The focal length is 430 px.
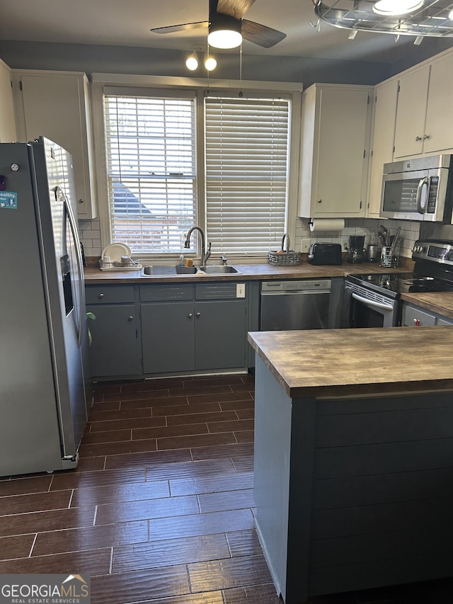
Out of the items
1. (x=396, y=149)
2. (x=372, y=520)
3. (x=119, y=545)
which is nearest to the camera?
(x=372, y=520)

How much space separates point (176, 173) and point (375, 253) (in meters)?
2.04

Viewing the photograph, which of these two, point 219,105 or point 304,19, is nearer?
point 304,19

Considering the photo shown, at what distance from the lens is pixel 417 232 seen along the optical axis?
3.74m

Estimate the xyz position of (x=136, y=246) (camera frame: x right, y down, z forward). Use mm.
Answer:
(-834, -521, 3994)

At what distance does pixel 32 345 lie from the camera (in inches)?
89.7

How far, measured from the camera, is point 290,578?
1544mm

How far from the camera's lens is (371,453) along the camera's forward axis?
151 cm

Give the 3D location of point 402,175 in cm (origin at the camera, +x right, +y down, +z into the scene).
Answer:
(134, -97, 327)

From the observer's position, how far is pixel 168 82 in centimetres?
366

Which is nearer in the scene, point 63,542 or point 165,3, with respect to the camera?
point 63,542

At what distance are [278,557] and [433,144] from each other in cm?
280

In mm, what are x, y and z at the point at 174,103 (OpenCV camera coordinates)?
(-461, -1755, 3799)

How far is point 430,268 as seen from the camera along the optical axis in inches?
133

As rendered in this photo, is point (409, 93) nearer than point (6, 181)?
No

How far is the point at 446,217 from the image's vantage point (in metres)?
2.87

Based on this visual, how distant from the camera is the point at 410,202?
314cm

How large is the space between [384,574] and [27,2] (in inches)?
146

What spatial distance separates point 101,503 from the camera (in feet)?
7.18

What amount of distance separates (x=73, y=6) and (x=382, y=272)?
3000 mm

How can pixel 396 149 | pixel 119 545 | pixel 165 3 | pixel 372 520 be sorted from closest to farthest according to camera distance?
pixel 372 520 → pixel 119 545 → pixel 165 3 → pixel 396 149

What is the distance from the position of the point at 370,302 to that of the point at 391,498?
180 centimetres

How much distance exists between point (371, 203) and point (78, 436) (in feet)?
9.94
